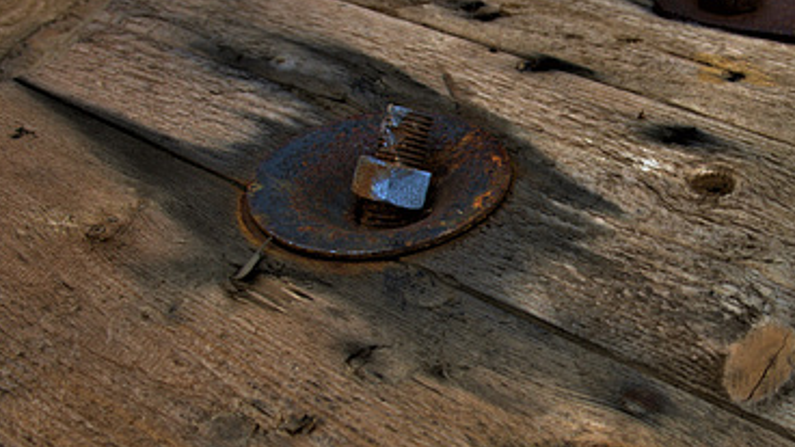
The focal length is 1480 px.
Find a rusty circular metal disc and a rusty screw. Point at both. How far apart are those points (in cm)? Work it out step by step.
Rusty circular metal disc: pixel (329, 201), depth ≈ 48.4 cm
Rusty screw: pixel (394, 171), depth ≈ 46.3 cm
Difference across the image ≈ 2.6 cm
Depth difference = 48.4 - 46.3 = 2.1 cm
Distance = √(difference across the image² + depth difference²) = √(2.6² + 2.1²) = 3.3 cm
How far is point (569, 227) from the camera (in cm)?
46.5
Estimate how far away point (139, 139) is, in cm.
51.6
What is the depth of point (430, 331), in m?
0.430
